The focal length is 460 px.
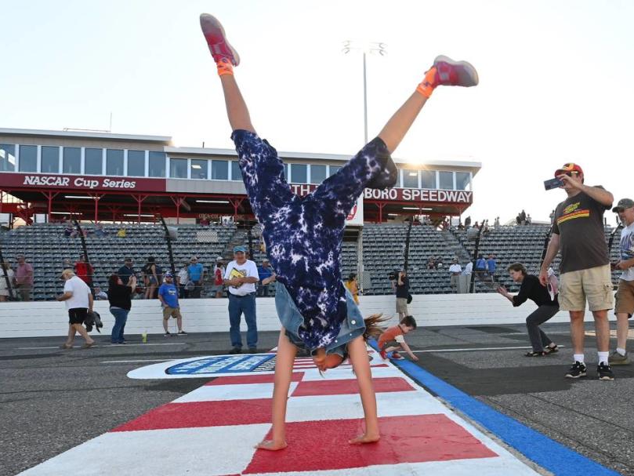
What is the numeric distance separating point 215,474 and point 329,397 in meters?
1.63

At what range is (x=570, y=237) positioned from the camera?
4.06 metres

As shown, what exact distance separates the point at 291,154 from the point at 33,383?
1074 inches

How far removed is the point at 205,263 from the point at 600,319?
54.0ft

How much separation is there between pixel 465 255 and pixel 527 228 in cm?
572

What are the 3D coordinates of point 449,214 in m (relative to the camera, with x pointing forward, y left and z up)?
(34.12, -9.90, 1.76)

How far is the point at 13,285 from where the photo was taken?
12.7 m

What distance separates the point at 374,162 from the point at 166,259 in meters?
15.5

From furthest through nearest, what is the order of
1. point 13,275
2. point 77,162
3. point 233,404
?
point 77,162, point 13,275, point 233,404

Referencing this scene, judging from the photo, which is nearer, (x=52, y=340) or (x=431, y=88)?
(x=431, y=88)

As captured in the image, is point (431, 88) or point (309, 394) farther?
point (309, 394)

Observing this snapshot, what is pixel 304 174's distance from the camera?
31351 mm

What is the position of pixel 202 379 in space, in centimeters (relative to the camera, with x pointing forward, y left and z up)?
(460, 112, -139)

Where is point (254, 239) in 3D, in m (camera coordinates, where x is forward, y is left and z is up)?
(19.31, 2.58, -0.06)

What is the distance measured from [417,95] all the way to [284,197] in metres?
0.80

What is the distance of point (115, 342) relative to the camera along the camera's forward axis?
991cm

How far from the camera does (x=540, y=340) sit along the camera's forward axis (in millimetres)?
5595

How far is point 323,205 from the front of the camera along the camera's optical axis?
212 centimetres

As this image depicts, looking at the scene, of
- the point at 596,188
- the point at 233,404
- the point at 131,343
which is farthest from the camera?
the point at 131,343

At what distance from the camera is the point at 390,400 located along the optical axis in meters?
3.14

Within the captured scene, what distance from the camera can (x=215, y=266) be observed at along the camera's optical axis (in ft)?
51.2

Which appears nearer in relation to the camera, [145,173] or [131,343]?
[131,343]

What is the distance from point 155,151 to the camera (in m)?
29.9
